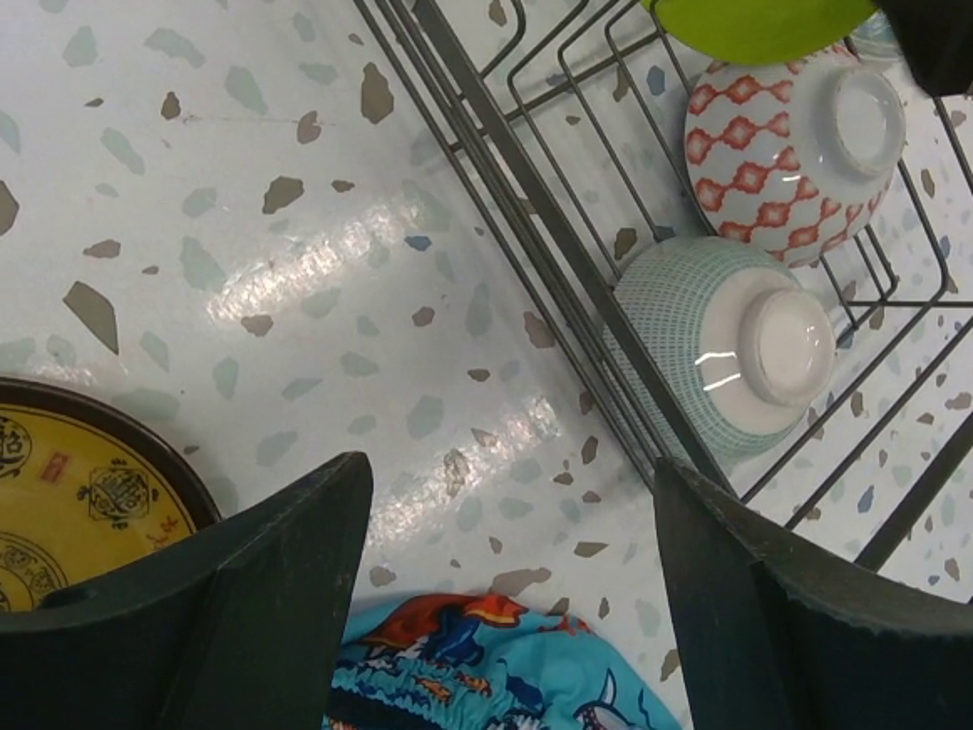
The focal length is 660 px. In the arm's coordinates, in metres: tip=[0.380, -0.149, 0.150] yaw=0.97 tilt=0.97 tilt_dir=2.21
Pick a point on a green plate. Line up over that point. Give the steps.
Green plate: pixel (746, 7)
Where the gripper would land: (382, 435)
Error right in the image ≈ 0.147 m
Error up in the image ≈ 0.191 m
Image right, in the arm's axes = (cos(yaw), sin(yaw)) = (cos(0.97), sin(0.97)) = (0.565, 0.825)
Image up, in the arm's axes = (-sin(yaw), cos(yaw)) = (-0.825, 0.565)
Move = error right × image right + error up × image up = 0.147 × (0.565, 0.825) + 0.191 × (-0.825, 0.565) = (-0.075, 0.229) m
New position = tip + move = (0.380, -0.149) + (-0.075, 0.229) = (0.305, 0.080) m
Distance to move = √((-0.075)² + 0.229²) = 0.241 m
Lined up before moving (within 0.02 m)? 0.241 ≥ 0.02, so no
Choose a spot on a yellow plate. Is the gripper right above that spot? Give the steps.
Yellow plate: pixel (97, 496)
Where the gripper would land: (382, 435)
Error right in the image ≈ -0.099 m
Error up in the image ≈ -0.019 m
Image right, in the arm's axes = (cos(yaw), sin(yaw)) = (cos(0.97), sin(0.97)) = (0.565, 0.825)
Image up, in the arm's axes = (-sin(yaw), cos(yaw)) = (-0.825, 0.565)
Move = error right × image right + error up × image up = -0.099 × (0.565, 0.825) + (-0.019) × (-0.825, 0.565) = (-0.040, -0.092) m
New position = tip + move = (0.380, -0.149) + (-0.040, -0.092) = (0.340, -0.241) m
Distance to move = √((-0.040)² + (-0.092)²) = 0.100 m
Lined up (within 0.02 m)? 0.100 ≥ 0.02, so no
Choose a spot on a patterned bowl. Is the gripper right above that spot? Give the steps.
Patterned bowl: pixel (794, 144)
Where the gripper would land: (382, 435)
Error right in the image ≈ 0.162 m
Error up in the image ≈ 0.126 m
Image right, in the arm's axes = (cos(yaw), sin(yaw)) = (cos(0.97), sin(0.97)) = (0.565, 0.825)
Image up, in the arm's axes = (-sin(yaw), cos(yaw)) = (-0.825, 0.565)
Move = error right × image right + error up × image up = 0.162 × (0.565, 0.825) + 0.126 × (-0.825, 0.565) = (-0.012, 0.205) m
New position = tip + move = (0.380, -0.149) + (-0.012, 0.205) = (0.368, 0.056) m
Distance to move = √((-0.012)² + 0.205²) = 0.205 m
Lined up (within 0.02 m)? 0.205 ≥ 0.02, so no
